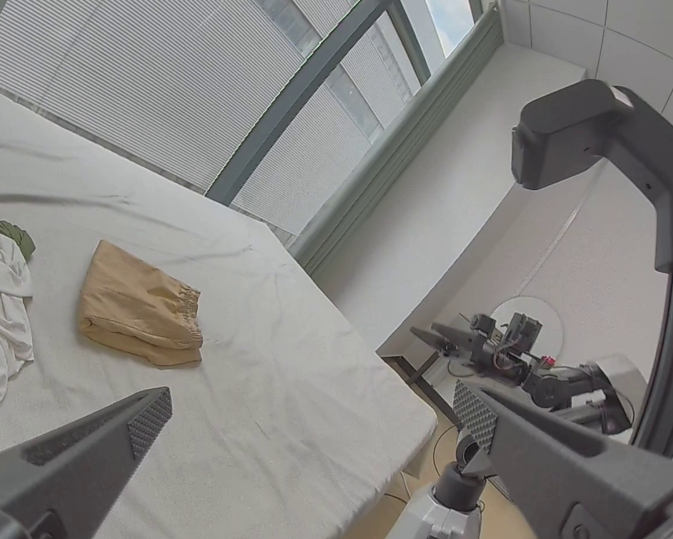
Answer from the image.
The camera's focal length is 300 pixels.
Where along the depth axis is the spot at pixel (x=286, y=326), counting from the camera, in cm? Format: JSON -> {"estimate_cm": 95.9}
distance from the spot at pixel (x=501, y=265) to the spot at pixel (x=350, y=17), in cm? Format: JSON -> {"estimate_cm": 225.8}
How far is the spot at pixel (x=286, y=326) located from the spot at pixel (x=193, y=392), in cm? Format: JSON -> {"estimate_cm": 48.1}
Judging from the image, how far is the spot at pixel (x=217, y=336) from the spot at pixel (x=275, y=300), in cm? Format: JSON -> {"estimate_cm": 39.4}
